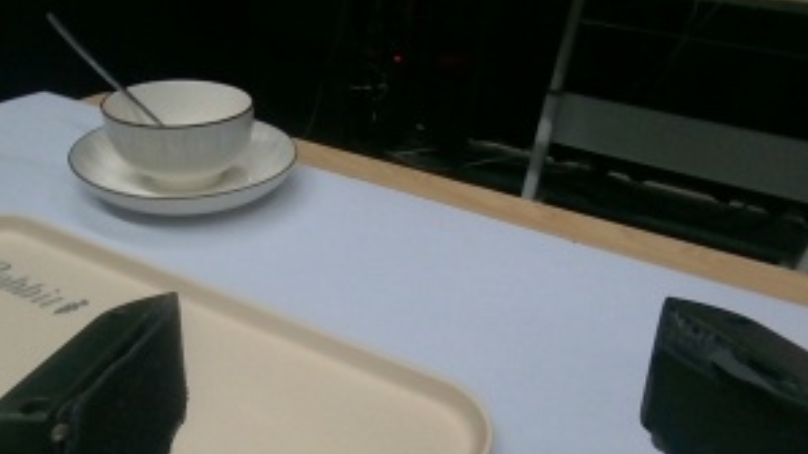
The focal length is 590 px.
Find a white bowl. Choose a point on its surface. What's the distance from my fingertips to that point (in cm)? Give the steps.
Where the fingertips would meet: at (402, 333), depth ≈ 11.2 cm
White bowl: at (179, 152), depth ≈ 42.5 cm
Ahead = object depth − fingertip depth = 42.5 − 11.2 = 31.3 cm
Right of the fingertips ≈ -13.6 cm
Down from the fingertips ≈ -11.3 cm
Straight-line distance = √(ahead² + right² + down²) = √(31.3² + (-13.6)² + (-11.3)²) = 35.9 cm
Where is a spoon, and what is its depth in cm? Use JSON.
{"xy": [139, 104], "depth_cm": 47.6}
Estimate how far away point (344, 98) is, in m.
1.776
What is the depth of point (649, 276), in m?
0.427
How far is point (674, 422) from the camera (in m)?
0.085
